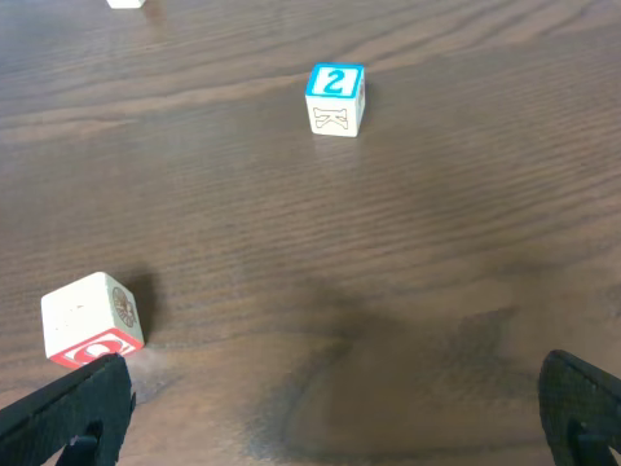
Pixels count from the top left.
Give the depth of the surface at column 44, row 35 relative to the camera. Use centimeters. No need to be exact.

roughly 37 cm

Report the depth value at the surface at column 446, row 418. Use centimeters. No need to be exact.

roughly 17 cm

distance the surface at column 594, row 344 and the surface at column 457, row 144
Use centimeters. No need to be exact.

roughly 13 cm

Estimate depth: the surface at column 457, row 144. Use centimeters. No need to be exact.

roughly 24 cm

